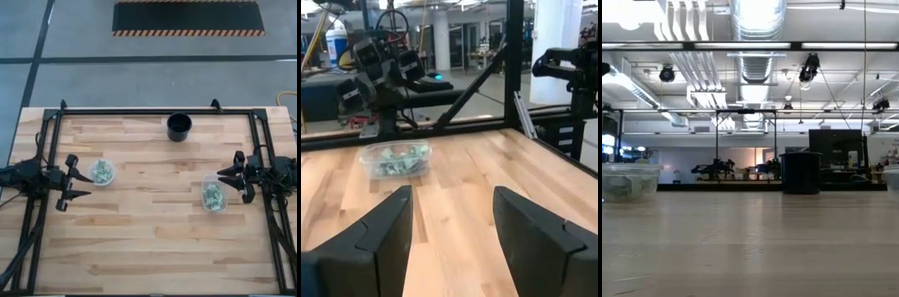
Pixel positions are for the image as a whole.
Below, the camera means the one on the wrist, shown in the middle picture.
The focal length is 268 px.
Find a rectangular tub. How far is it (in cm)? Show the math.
Position in the image: (396, 159)
Edges: (361, 162), (429, 156)
Apparent size = √((429 - 361)² + (162 - 156)²) = 68 px
True size ≈ 11.6 cm
Depth = focal length × true size / apparent size = 268 × 11.6 / 68 = 45.7 cm
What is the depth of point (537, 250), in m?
0.071
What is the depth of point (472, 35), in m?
3.530
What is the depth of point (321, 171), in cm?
45.2
